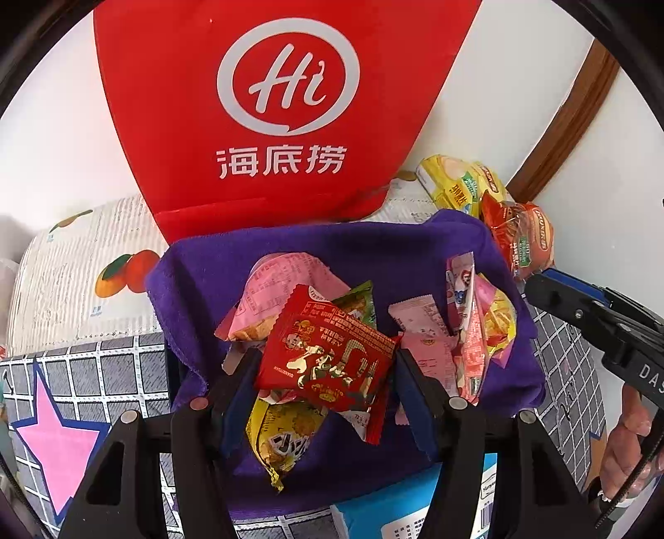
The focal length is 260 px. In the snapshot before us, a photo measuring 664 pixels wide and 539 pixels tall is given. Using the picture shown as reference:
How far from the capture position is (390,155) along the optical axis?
0.186 meters

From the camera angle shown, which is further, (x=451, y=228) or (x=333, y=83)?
(x=451, y=228)

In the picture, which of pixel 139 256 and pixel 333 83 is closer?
pixel 333 83

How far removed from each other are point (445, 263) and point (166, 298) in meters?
0.268

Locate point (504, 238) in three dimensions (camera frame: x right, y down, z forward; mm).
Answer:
(218, -61, 255)

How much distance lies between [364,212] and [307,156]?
0.104m

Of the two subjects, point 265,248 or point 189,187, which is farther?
point 265,248

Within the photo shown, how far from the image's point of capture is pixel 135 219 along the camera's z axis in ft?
0.730

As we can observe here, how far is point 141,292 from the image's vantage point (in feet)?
0.619

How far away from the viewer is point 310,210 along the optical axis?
0.223 meters

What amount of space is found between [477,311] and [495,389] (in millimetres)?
113

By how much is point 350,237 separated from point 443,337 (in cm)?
11.6

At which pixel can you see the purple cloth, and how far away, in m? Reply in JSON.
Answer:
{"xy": [340, 257], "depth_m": 0.227}

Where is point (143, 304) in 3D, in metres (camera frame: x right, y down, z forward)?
(-0.164, 0.014, 0.185)

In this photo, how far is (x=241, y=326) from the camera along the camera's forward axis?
0.147 meters

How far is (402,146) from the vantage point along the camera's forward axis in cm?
18.0

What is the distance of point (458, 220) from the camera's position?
0.863ft

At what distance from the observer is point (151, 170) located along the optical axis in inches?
5.24

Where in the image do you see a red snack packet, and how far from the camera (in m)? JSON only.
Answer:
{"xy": [328, 357], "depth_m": 0.097}
